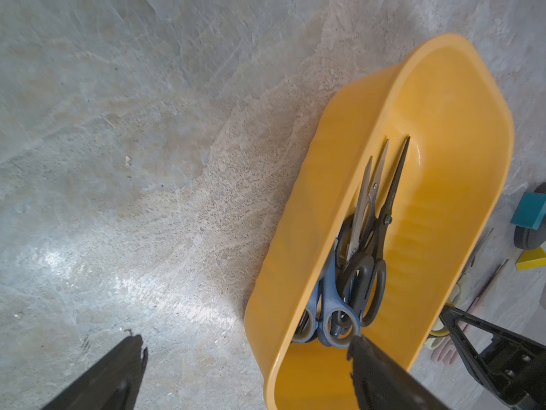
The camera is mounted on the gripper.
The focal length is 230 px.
range to the scissors located at x=315, y=325 from gripper tips (inches): 5
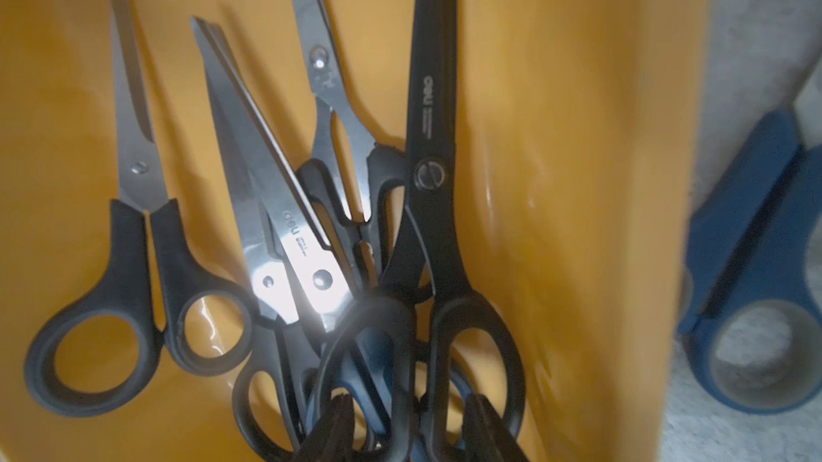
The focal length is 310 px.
range to the black scissors located at x=426, y=243 from gripper tips (inches): 2
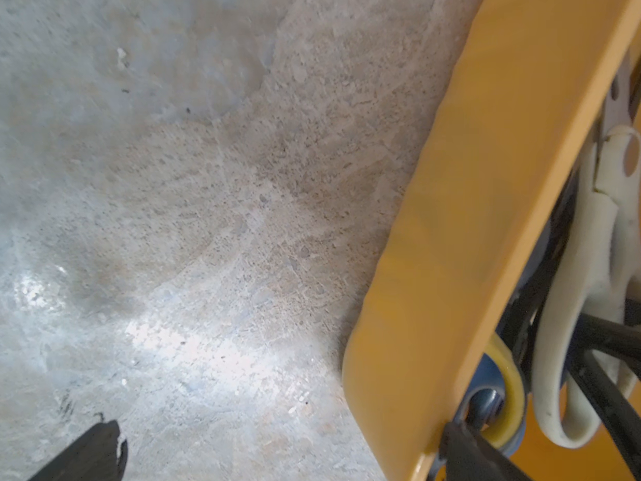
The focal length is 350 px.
range to the scissors located at x=602, y=274 from gripper tips (inches): 5
